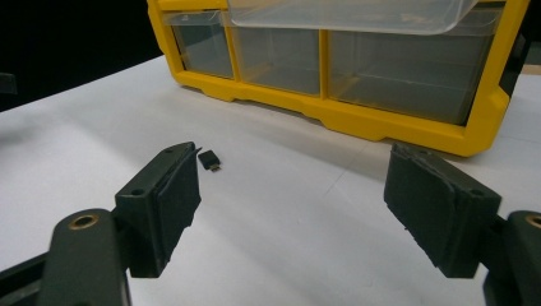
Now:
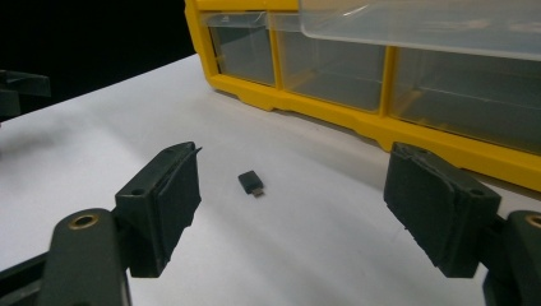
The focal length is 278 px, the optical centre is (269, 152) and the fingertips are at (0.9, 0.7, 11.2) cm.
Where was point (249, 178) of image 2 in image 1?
[207, 156]
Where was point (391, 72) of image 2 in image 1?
[326, 57]
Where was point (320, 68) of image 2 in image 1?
[276, 61]
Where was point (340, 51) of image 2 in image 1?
[292, 46]
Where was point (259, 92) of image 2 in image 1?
[220, 84]
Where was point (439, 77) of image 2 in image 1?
[375, 65]
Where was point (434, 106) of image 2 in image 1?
[369, 89]
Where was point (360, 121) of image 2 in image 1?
[306, 104]
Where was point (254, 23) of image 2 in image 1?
[210, 21]
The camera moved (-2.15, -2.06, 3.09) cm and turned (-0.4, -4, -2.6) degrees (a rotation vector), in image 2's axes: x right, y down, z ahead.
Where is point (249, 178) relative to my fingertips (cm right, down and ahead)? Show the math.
In image 1: (207, 156)
Lens distortion: small
Without the rotation = (207, 156) rotated by (0.4, 4, 2.6) degrees = (227, 152)
Disparity in y = 152 - 178 = -26 px
Pixels from centre = 152 - 152 = 0 px
Depth = (focal length · move down - pixels from centre · move ahead) / disparity = (278 · (-2.06) - 0 · 3.09) / (-26) = (-572.68 - 0) / (-26) = -572.68 / (-26) = 22.0 cm
Right of the camera = (x - centre x) · depth / focal length = (249 - 269) · 22.0 / 278 = -1.6 cm
Down from the camera = (y - centre y) · depth / focal length = (178 - 152) · 22.0 / 278 = 2.1 cm
Offset = (right, down, depth) - fingertips = (-1.6, 2.1, 22.0) - (0.9, 0.7, 11.2) = (-2.5, 1.4, 10.8) cm
Between the fingers? no
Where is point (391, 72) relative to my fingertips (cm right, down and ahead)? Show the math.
In image 1: (326, 57)
Lens distortion: small
Without the rotation = (326, 57) rotated by (0.4, 4, 2.6) degrees = (351, 56)
Disparity in x = 351 - 391 = -40 px
Pixels from centre = 351 - 269 = 82 px
Depth = (focal length · move right - pixels from centre · move ahead) / disparity = (278 · (-2.15) - 82 · 3.09) / (-40) = (-597.7 - 253.38) / (-40) = -851.08 / (-40) = 21.3 cm
Right of the camera = (x - centre x) · depth / focal length = (391 - 269) · 21.3 / 278 = 9.3 cm
Down from the camera = (y - centre y) · depth / focal length = (72 - 152) · 21.3 / 278 = -6.1 cm
Offset = (right, down, depth) - fingertips = (9.3, -6.1, 21.3) - (0.9, 0.7, 11.2) = (8.4, -6.8, 10.1) cm
Between the fingers? no
